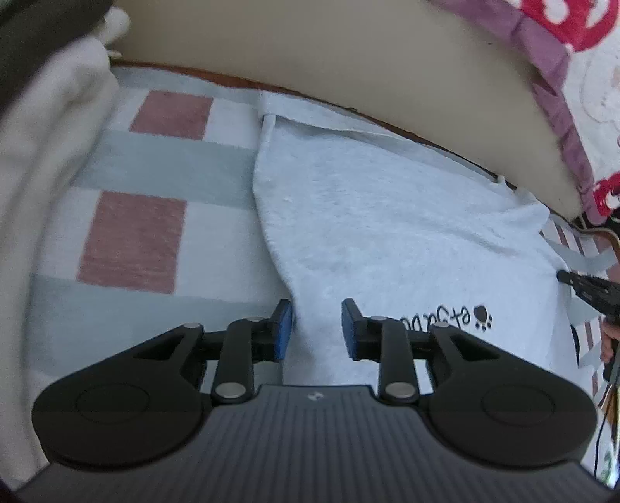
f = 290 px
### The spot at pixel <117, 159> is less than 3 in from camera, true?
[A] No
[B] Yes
[A]

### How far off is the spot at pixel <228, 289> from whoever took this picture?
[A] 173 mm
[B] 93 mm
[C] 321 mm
[A]

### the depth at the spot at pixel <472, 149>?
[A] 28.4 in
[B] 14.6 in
[B]

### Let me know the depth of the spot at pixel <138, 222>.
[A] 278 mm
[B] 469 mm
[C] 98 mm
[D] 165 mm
[D]

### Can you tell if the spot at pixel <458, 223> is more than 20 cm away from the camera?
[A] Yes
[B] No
[A]

